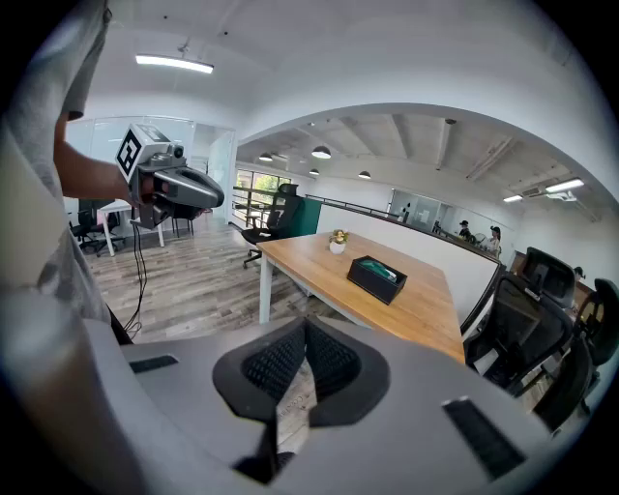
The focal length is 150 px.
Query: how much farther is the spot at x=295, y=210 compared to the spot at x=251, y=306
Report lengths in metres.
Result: It's 0.7m farther away.
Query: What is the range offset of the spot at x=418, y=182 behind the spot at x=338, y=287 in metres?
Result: 4.3m.
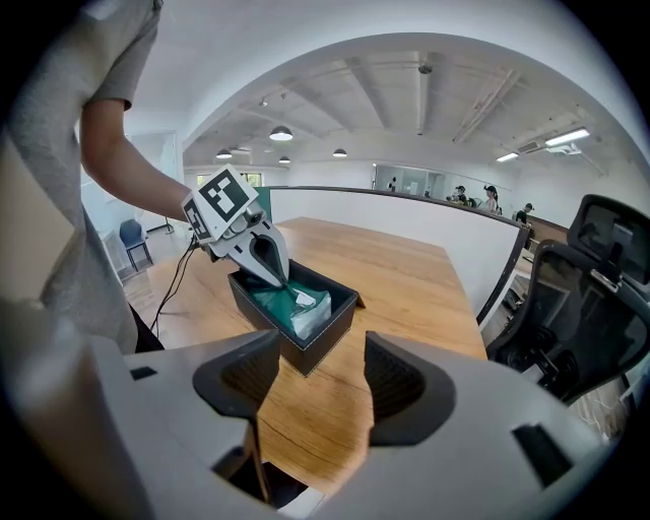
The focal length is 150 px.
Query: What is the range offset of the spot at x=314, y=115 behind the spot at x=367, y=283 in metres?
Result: 3.5m.
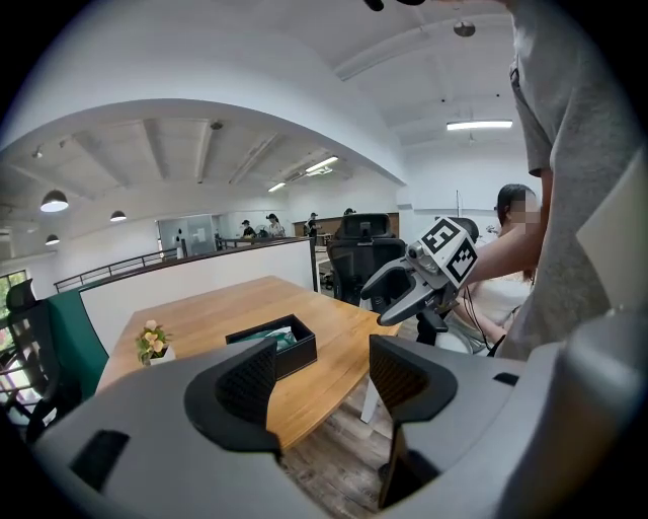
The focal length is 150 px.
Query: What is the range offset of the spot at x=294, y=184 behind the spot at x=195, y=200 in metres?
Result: 1.6m.
